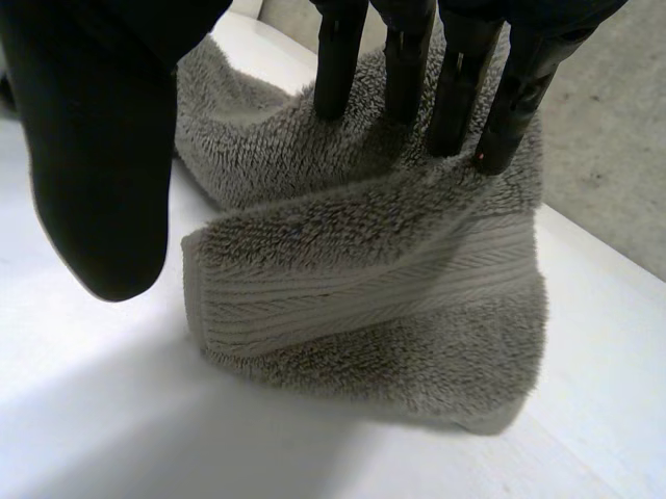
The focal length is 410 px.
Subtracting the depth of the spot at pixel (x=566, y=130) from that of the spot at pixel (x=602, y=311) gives -14.9 cm.
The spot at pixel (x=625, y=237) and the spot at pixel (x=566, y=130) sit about 19.1 cm from each other.
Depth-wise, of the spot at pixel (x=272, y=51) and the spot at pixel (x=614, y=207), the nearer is the spot at pixel (x=614, y=207).
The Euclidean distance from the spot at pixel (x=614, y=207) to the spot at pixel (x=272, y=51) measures 65.0 cm.
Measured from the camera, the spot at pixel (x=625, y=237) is 63.0 cm away.
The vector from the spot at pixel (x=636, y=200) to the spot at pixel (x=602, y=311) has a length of 22.9 cm.
